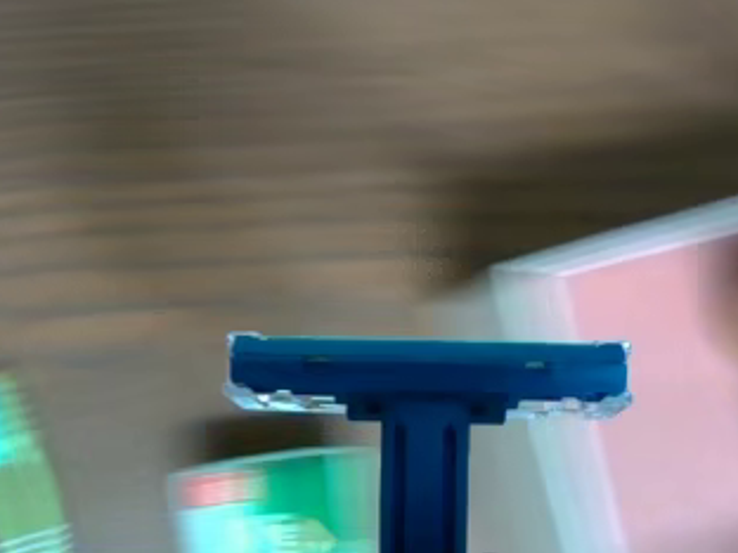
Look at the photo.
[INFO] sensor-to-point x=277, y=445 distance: 11.3 inches
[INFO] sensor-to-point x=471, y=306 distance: 12.2 inches
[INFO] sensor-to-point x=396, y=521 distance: 3.1 inches
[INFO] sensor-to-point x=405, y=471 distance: 3.1 inches
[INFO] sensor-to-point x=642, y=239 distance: 13.0 inches
